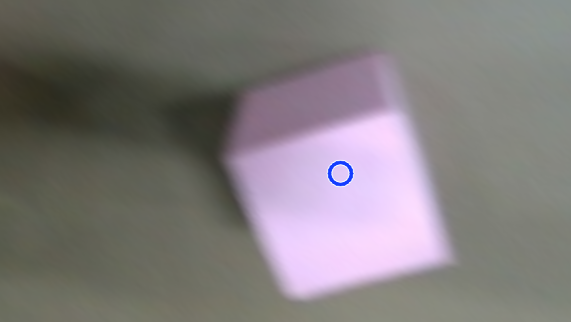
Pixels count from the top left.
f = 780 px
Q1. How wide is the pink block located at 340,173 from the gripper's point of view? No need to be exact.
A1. Just about 64 millimeters.

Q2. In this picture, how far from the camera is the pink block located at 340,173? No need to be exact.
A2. I'd say 259 millimeters.

